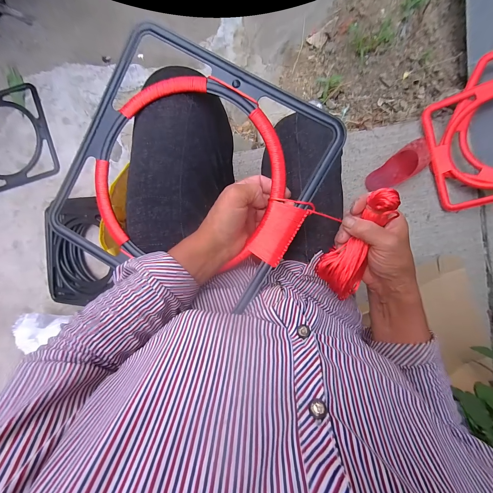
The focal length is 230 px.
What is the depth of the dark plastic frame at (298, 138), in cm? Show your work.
Edges: (45, 211), (341, 211)
Actual size ~ 40.7 cm
Apparent size = 341 - 45 = 296 px
Distance from the camera = focal length * actual size / apparent size = 230 * 40.7 / 296 = 31.6 cm
